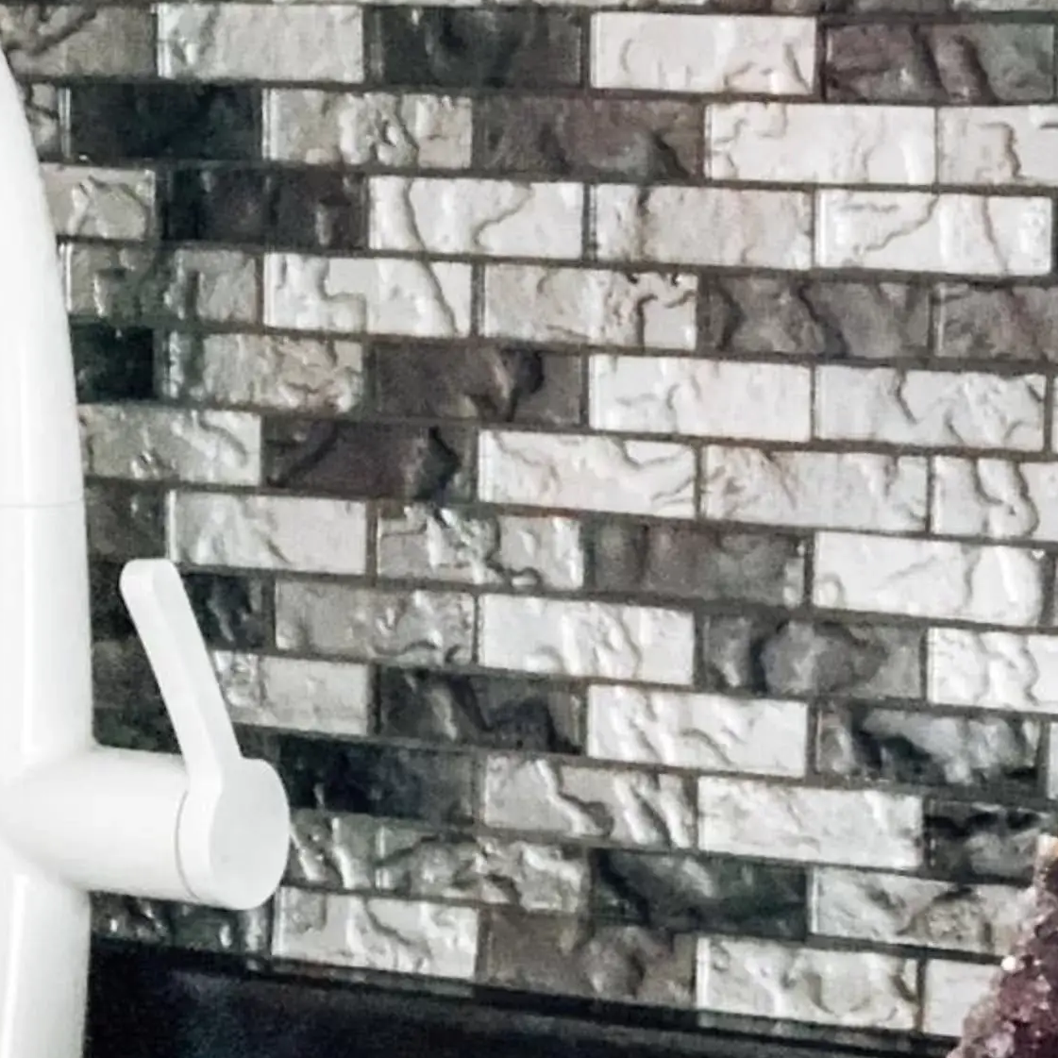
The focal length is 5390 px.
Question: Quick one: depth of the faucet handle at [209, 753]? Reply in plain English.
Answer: Roughly 1.29 m from the viewpoint.

